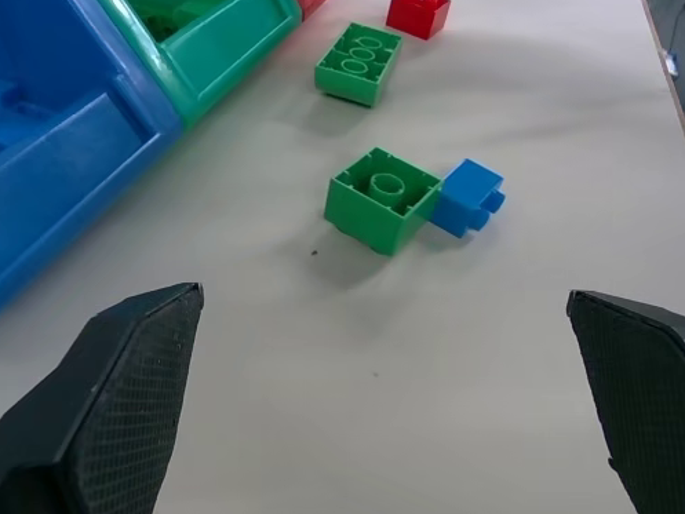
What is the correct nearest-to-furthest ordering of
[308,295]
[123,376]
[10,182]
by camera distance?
[123,376] < [10,182] < [308,295]

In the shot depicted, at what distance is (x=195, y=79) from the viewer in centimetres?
20.9

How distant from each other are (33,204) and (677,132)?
0.329 meters

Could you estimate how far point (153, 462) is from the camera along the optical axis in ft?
0.249

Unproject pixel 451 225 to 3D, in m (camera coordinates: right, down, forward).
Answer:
(0.044, -0.013, 0.219)

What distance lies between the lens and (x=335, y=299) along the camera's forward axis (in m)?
0.189

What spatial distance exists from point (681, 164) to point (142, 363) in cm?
30.6

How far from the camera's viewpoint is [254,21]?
0.252 meters

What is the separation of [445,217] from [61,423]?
0.582 ft

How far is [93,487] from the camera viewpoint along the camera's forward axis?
6.0 cm

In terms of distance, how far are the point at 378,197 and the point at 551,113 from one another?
0.158 m

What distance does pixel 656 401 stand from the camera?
0.074 metres

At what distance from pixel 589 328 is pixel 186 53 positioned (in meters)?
0.178

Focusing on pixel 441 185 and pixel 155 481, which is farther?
pixel 441 185

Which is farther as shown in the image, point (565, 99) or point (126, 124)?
point (565, 99)

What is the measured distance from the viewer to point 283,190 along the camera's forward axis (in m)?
0.225

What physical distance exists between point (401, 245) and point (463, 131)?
0.099 m

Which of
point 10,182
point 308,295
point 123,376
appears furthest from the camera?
point 308,295

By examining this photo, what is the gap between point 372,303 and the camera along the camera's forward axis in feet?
0.625

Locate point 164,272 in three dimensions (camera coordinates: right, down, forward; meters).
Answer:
(-0.061, 0.005, 0.186)

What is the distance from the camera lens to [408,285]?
0.199 meters

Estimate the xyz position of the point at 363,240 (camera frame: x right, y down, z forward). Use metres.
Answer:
(0.008, -0.006, 0.207)

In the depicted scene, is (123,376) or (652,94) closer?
(123,376)
